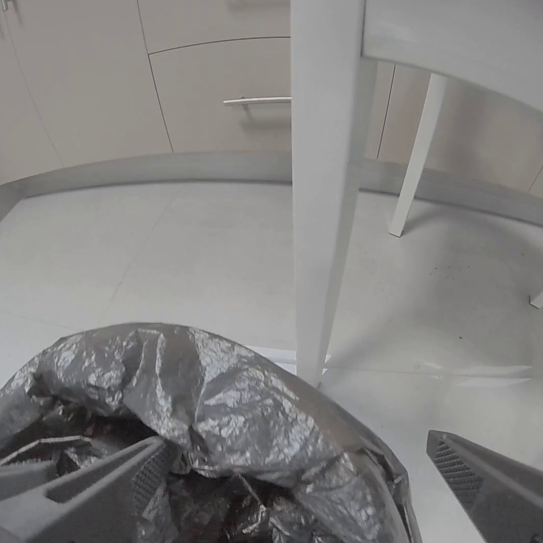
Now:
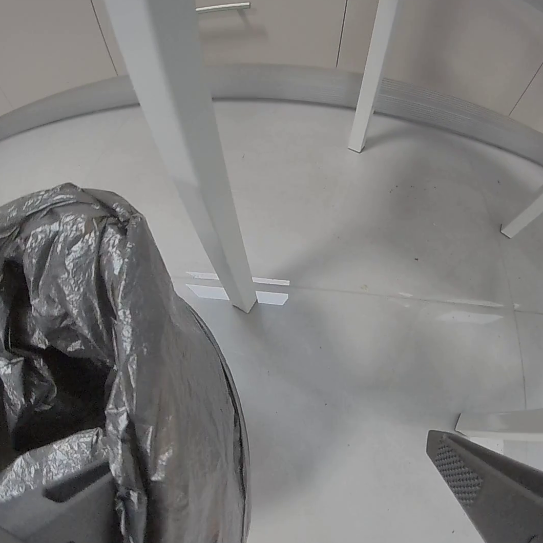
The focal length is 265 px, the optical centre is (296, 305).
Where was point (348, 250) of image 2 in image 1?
[400, 332]
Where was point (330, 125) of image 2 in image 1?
[370, 210]
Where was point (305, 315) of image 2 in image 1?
[366, 396]
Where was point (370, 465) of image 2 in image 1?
[431, 535]
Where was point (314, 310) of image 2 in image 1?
[374, 391]
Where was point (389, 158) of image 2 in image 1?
[426, 241]
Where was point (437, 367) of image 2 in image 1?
[487, 437]
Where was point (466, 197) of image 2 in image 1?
[497, 273]
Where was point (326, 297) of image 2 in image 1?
[384, 378]
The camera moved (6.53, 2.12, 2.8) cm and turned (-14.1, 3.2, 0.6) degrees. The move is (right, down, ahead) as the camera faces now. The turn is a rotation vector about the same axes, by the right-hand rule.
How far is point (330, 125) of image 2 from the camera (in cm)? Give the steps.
Same point in image 1: (370, 210)
Lens distortion: too large to triangulate
Depth by eye ≈ 48.0 cm
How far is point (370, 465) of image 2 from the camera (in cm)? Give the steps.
Same point in image 1: (431, 535)
Lens distortion: too large to triangulate
Depth by eye ≈ 28.4 cm
